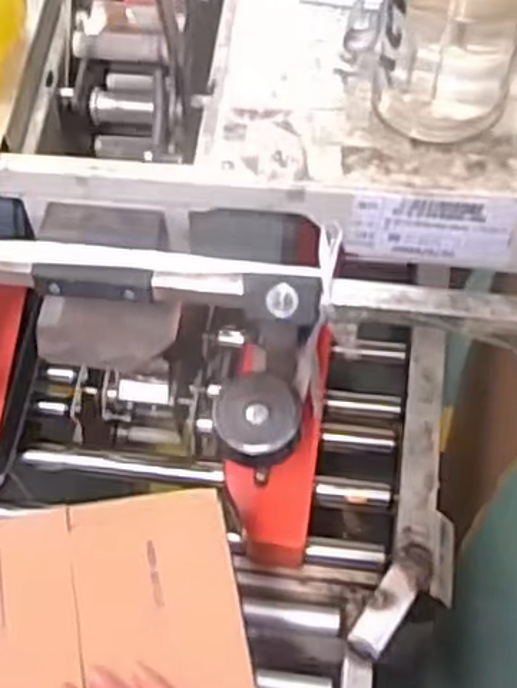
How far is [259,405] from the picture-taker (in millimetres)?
740

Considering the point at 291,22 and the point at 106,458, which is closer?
the point at 291,22

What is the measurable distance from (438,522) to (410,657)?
0.28 metres

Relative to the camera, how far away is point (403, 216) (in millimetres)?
688

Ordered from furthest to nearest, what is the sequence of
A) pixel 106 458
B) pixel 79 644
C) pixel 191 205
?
pixel 106 458 > pixel 191 205 > pixel 79 644

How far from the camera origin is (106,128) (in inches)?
32.28

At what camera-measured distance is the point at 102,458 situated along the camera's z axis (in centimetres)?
100.1

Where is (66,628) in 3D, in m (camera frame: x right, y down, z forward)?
(-0.144, 0.214, 0.639)

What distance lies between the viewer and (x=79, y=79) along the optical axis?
2.597ft

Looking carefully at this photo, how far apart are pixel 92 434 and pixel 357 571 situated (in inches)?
15.50

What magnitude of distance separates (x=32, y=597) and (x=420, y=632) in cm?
66.0

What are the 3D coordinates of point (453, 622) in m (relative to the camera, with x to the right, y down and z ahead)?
(0.300, 0.432, 1.359)

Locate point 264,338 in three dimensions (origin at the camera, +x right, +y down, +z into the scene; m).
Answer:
(0.004, -0.003, 0.727)

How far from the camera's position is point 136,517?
676 millimetres

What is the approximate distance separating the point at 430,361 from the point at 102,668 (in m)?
0.58

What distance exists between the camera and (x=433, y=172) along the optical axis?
0.67 m

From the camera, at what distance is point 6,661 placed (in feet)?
2.06

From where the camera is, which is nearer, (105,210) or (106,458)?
(105,210)

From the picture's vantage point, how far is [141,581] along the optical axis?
653 millimetres

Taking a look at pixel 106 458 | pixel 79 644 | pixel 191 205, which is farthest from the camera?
pixel 106 458

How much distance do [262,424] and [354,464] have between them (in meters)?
0.55

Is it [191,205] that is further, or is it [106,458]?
[106,458]

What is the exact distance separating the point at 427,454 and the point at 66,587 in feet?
1.60
